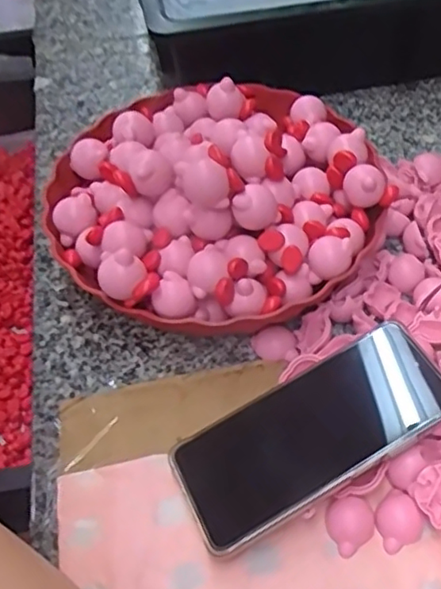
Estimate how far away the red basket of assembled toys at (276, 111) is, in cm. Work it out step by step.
Edges: (41, 210), (387, 210)
Actual span ≈ 24.8 cm
Span in the image = 387 - 41 = 346 px
Focal length ≈ 620 px
Depth = focal length × actual span / span in the image = 620 × 24.8 / 346 = 44.4 cm
